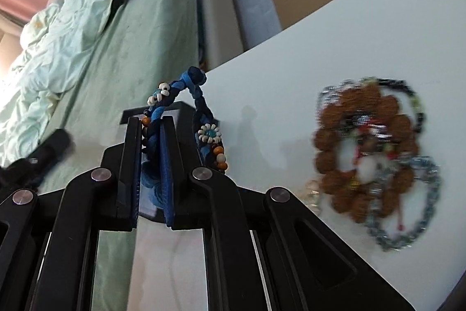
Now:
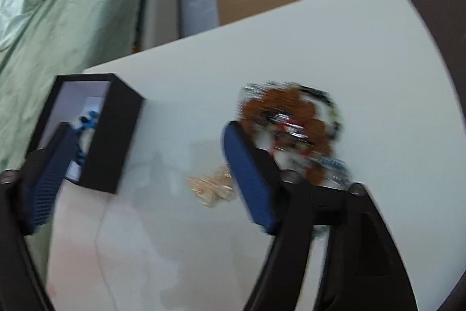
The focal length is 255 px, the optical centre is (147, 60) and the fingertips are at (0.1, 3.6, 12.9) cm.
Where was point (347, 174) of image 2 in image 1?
[433, 170]
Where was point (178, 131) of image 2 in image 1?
[258, 153]
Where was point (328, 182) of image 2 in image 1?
[417, 184]
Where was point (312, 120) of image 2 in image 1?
[396, 117]
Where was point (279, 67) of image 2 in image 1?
[353, 61]
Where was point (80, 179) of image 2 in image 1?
[157, 215]
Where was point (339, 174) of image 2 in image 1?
[427, 173]
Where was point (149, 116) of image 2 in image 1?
[225, 140]
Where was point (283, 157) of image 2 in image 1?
[369, 163]
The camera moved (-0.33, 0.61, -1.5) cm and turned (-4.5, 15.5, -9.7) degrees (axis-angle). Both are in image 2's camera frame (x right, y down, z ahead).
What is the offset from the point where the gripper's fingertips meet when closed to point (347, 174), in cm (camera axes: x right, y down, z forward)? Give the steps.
Same point in image 1: (433, 170)
Lens distortion: too large to triangulate
Estimated depth ~ 13.1 cm
Right of the camera ~ 15.0 cm
Down from the camera ~ 8.5 cm
Offset = (right, down, depth) - fingertips = (15.0, 8.5, 13.1) - (0.1, 3.6, 12.9) = (14.9, 4.9, 0.2) cm
Would closing now pinch that exact spot? no
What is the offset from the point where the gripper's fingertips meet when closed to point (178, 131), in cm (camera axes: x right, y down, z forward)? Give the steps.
Same point in image 1: (258, 153)
Lens distortion: too large to triangulate
Estimated depth ~ 24.1 cm
Right of the camera ~ 3.0 cm
Down from the camera ~ 6.9 cm
Offset = (right, down, depth) - fingertips = (3.0, 6.9, 24.1) - (0.1, 3.6, 12.9) = (2.9, 3.3, 11.2) cm
Would closing now pinch that exact spot? no
